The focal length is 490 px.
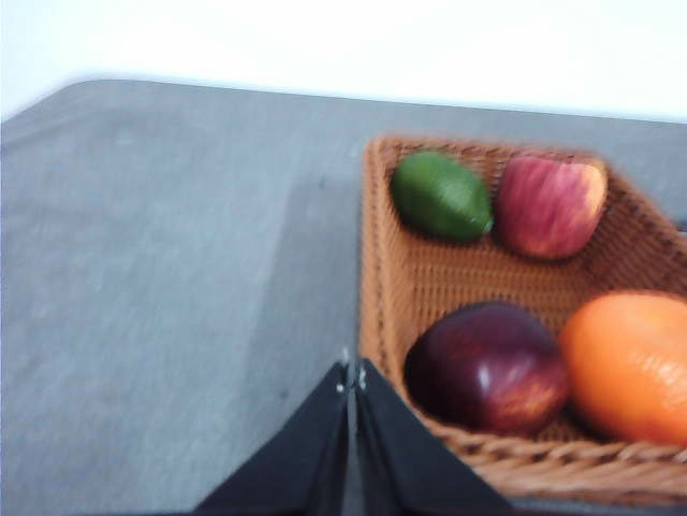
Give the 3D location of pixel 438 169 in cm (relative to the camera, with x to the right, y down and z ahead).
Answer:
(5.9, -6.4, 35.2)

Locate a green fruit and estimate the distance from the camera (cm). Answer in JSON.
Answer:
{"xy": [441, 196], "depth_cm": 34.3}

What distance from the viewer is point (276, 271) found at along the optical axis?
0.35 meters

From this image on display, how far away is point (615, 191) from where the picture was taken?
361 millimetres

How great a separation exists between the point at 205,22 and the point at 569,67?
0.50 meters

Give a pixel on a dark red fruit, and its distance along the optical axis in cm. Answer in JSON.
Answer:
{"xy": [488, 368], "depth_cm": 19.4}

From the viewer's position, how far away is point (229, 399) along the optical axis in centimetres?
25.3

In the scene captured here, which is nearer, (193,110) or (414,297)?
(414,297)

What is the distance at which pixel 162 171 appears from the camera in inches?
18.26

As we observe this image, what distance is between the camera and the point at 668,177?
549 millimetres

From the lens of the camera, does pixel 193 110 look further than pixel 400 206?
Yes

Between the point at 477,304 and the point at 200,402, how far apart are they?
0.15 meters

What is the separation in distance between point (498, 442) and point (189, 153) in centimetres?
43.8

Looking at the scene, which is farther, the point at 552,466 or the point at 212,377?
the point at 212,377

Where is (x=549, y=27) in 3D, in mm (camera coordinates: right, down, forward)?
(255, -306, 654)

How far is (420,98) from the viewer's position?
2.329ft

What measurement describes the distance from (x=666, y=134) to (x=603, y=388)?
0.61 meters

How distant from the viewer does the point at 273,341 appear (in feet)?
0.95

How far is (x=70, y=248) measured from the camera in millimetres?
349
